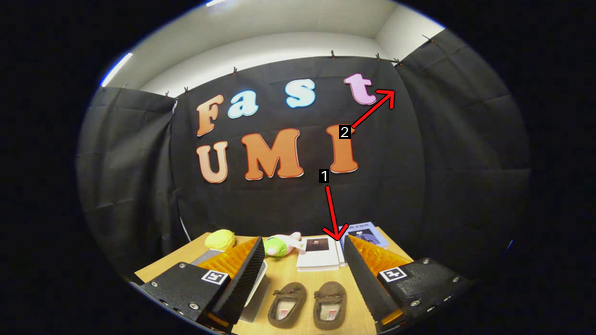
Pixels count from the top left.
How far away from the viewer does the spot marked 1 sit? The spot marked 1 sits about 24.7 in away.
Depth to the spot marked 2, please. Maybe 30.1 in.
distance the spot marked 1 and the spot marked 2 Around 40.8 in, point to point.
